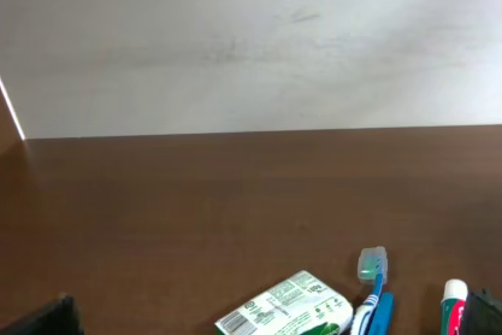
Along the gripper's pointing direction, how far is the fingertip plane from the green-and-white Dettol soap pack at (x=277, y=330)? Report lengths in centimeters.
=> About 11.4 cm
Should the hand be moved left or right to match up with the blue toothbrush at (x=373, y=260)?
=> Right
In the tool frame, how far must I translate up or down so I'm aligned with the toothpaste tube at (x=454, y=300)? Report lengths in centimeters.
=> Down 13.2 cm
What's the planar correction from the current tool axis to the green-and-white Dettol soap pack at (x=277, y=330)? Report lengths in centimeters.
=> Right 0.2 cm, down 13.1 cm
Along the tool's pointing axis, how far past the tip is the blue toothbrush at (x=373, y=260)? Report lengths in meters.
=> About 0.197 m
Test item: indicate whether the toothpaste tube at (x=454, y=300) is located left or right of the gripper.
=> Right
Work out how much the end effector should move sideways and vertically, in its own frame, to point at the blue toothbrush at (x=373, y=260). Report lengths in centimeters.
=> Right 8.4 cm, down 13.9 cm
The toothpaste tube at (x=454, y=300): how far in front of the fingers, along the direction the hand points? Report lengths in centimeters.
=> About 14.2 cm
